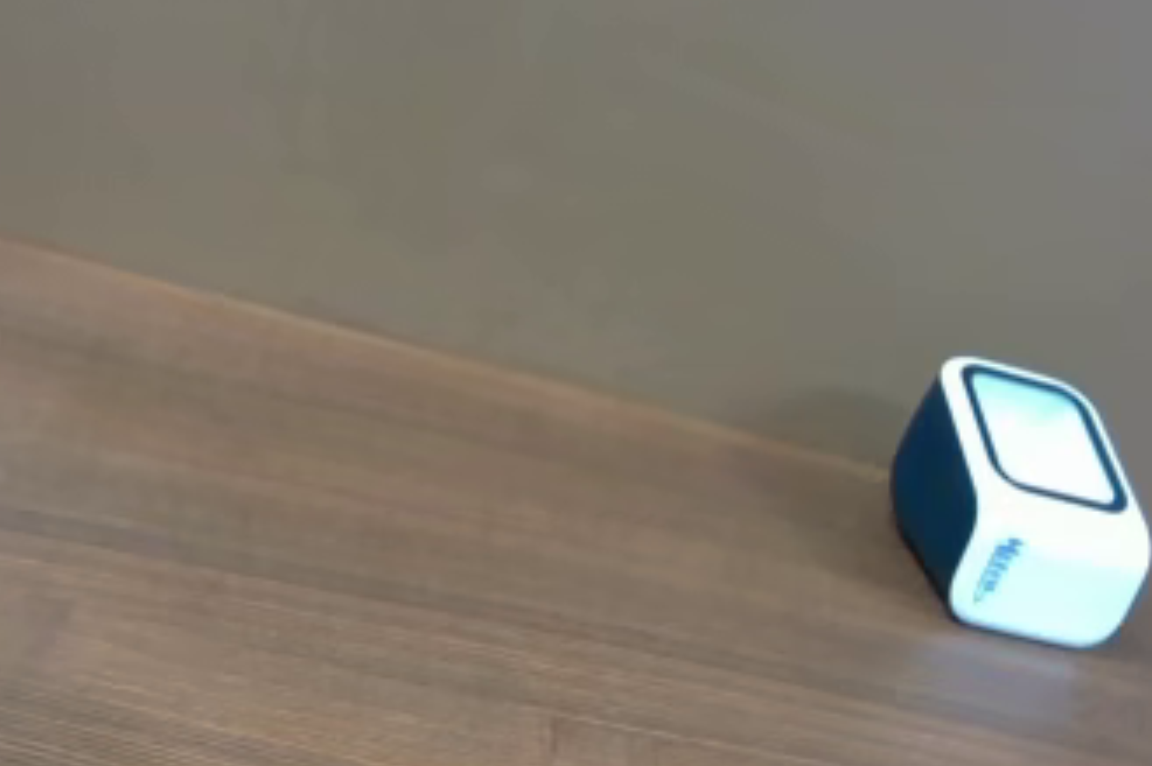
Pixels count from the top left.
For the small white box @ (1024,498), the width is 12.3 cm.
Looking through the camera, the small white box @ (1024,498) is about 50.5 cm away.
